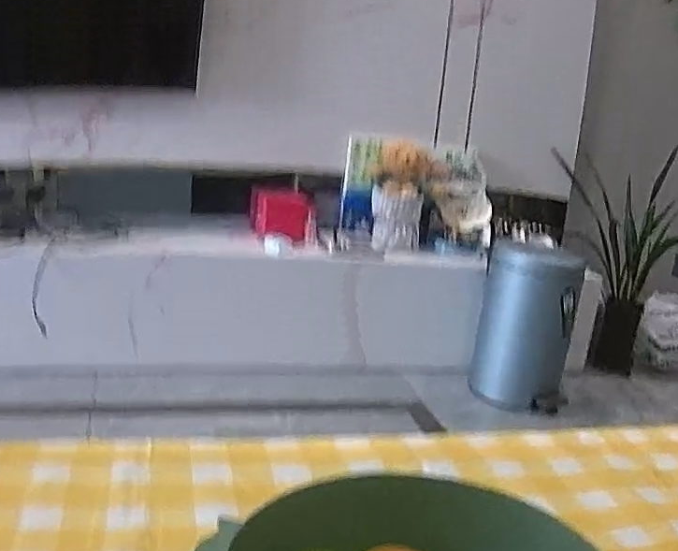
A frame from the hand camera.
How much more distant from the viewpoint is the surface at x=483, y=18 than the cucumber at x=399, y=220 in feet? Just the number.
not in the image

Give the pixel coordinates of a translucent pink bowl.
translucent pink bowl not found

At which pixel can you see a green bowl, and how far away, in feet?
x=416, y=524, 1.2 feet

